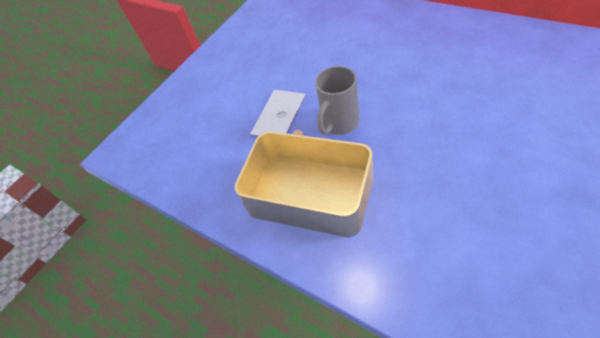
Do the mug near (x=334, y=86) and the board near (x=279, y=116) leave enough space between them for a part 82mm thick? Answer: no
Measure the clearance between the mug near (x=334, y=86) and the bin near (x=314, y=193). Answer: 32mm
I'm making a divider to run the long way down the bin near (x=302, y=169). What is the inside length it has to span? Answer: 188mm
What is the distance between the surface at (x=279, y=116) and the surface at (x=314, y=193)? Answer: 196mm
